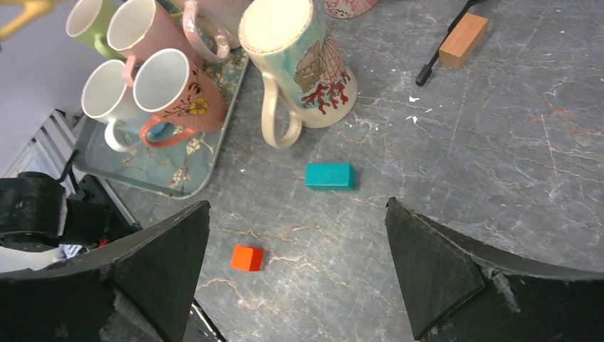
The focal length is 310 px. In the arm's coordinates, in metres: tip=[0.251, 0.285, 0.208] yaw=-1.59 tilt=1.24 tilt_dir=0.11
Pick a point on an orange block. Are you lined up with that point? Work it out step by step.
Orange block: at (246, 261)
Where the gripper would land if lowered vertically: (367, 244)
Offset right in the image: about -0.131 m
Offset up in the image: about -0.016 m
Image right, in the arm's axes = (cos(yaw), sin(yaw)) = (cos(-1.59), sin(-1.59)) = (-0.019, -1.000)
Image up, in the arm's axes = (-sin(yaw), cos(yaw)) = (1.000, -0.019)
Move = offset right * image right + offset up * image up = -0.131 * (-0.019, -1.000) + (-0.016) * (1.000, -0.019) = (-0.014, 0.131) m
Target = tip + move = (0.251, 0.285) + (-0.014, 0.131) = (0.237, 0.416) m
Distance to move = sqrt((-0.014)^2 + 0.131^2) = 0.132 m
Lined up (within 0.02 m)? 0.132 >= 0.02, so no
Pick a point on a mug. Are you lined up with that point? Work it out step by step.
Mug: at (189, 94)
Where the gripper would land if lowered vertically: (367, 244)
Offset right in the image: about -0.171 m
Offset up in the image: about 0.165 m
Image right, in the arm's axes = (cos(yaw), sin(yaw)) = (cos(-1.59), sin(-1.59)) = (-0.019, -1.000)
Image up, in the arm's axes = (-sin(yaw), cos(yaw)) = (1.000, -0.019)
Move = offset right * image right + offset up * image up = -0.171 * (-0.019, -1.000) + 0.165 * (1.000, -0.019) = (0.168, 0.168) m
Target = tip + move = (0.251, 0.285) + (0.168, 0.168) = (0.419, 0.453) m
Distance to move = sqrt(0.168^2 + 0.168^2) = 0.238 m
Lined up (within 0.02 m)? 0.238 >= 0.02, so no
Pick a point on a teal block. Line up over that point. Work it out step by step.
Teal block: at (327, 176)
Where the gripper would land if lowered vertically: (367, 244)
Offset right in the image: about -0.032 m
Offset up in the image: about 0.072 m
Image right, in the arm's axes = (cos(yaw), sin(yaw)) = (cos(-1.59), sin(-1.59)) = (-0.019, -1.000)
Image up, in the arm's axes = (-sin(yaw), cos(yaw)) = (1.000, -0.019)
Move = offset right * image right + offset up * image up = -0.032 * (-0.019, -1.000) + 0.072 * (1.000, -0.019) = (0.073, 0.031) m
Target = tip + move = (0.251, 0.285) + (0.073, 0.031) = (0.324, 0.316) m
Distance to move = sqrt(0.073^2 + 0.031^2) = 0.079 m
Lined up before the move (within 0.02 m)? 0.079 >= 0.02, so no
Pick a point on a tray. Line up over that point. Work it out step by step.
Tray: at (169, 171)
Where the gripper would land if lowered vertically: (367, 244)
Offset right in the image: about -0.278 m
Offset up in the image: about 0.116 m
Image right, in the arm's axes = (cos(yaw), sin(yaw)) = (cos(-1.59), sin(-1.59)) = (-0.019, -1.000)
Image up, in the arm's axes = (-sin(yaw), cos(yaw)) = (1.000, -0.019)
Move = offset right * image right + offset up * image up = -0.278 * (-0.019, -1.000) + 0.116 * (1.000, -0.019) = (0.121, 0.276) m
Target = tip + move = (0.251, 0.285) + (0.121, 0.276) = (0.372, 0.561) m
Distance to move = sqrt(0.121^2 + 0.276^2) = 0.301 m
Lined up before the move (within 0.02 m)? 0.301 >= 0.02, so no
